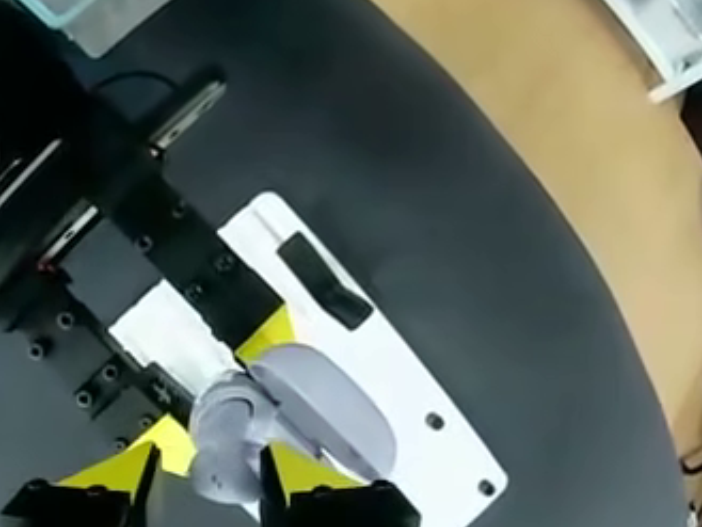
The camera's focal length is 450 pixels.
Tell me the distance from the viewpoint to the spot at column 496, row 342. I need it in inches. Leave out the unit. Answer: 13.3
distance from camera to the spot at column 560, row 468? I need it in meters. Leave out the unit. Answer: 0.348
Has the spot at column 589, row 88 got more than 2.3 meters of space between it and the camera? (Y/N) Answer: N
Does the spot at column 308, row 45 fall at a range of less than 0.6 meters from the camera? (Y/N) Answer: Y
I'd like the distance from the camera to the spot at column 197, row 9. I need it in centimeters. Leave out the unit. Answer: 30.8
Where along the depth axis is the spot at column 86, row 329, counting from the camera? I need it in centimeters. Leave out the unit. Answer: 10.9
